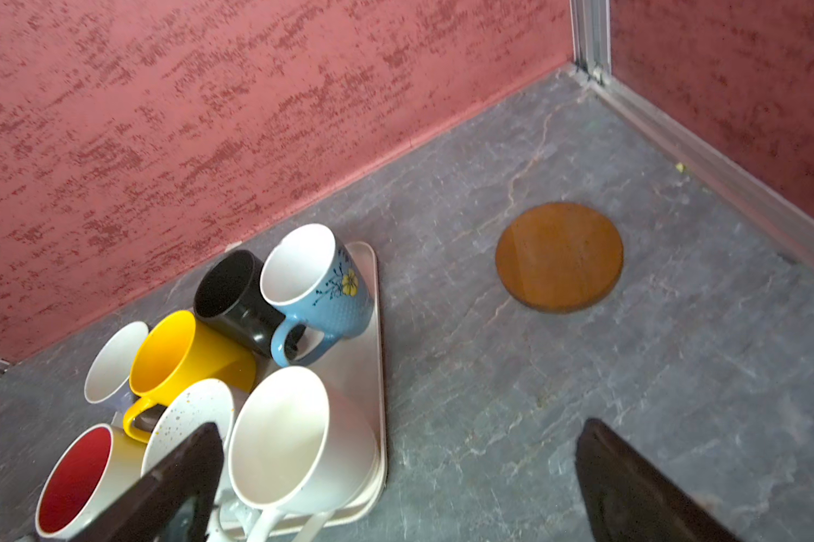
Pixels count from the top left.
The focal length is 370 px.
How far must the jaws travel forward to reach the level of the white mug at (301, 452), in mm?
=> 131 millimetres
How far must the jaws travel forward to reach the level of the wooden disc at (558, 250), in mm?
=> 235 millimetres
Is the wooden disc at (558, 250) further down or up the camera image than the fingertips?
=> up
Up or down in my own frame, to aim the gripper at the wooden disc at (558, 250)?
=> down
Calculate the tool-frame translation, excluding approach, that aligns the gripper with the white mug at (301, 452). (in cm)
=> left 7.3 centimetres, down 19.4 centimetres
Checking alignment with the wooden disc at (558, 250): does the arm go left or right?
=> right
